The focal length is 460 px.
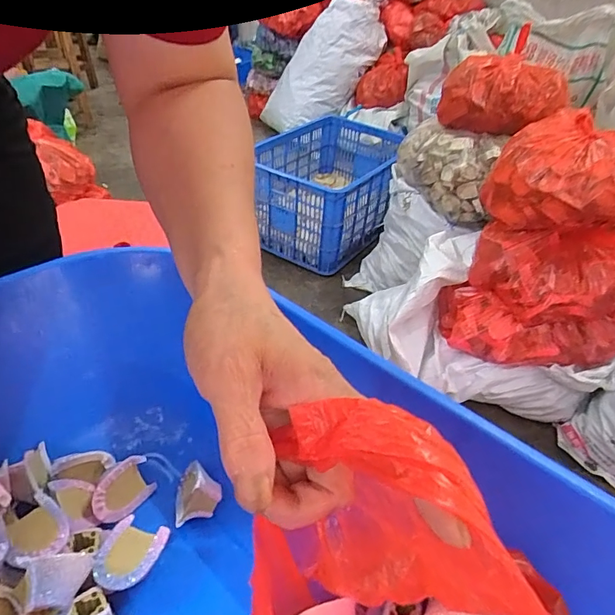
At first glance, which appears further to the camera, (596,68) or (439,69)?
(439,69)

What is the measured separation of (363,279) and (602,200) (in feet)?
2.243

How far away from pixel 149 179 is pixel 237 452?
201 millimetres

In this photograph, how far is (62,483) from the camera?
38.4 centimetres

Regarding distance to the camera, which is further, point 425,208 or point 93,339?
point 425,208

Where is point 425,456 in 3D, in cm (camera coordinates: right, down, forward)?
(4.1, 5.2, 15.8)

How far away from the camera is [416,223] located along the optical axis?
1246mm

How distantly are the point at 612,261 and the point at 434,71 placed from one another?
1459 millimetres

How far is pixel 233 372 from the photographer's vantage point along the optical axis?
0.176 metres

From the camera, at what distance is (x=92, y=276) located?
0.421 metres

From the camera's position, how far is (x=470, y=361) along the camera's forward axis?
107.7 cm

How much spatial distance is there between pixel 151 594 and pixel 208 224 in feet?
0.980

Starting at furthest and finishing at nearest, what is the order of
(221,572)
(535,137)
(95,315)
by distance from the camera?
(535,137)
(95,315)
(221,572)

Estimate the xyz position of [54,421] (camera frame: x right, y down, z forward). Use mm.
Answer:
(-235, 106, 424)

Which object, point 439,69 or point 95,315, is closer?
point 95,315

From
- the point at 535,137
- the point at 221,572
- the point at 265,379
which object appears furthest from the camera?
the point at 535,137

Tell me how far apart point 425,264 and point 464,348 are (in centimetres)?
22.1

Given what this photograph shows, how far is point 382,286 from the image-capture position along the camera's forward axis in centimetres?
139.5

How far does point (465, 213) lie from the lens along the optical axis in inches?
46.16

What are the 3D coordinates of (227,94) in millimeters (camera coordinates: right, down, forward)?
(-53, -141, 303)

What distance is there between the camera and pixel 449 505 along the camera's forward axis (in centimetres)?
14.8

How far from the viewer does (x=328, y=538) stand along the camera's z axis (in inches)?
10.51

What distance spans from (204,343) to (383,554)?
169mm
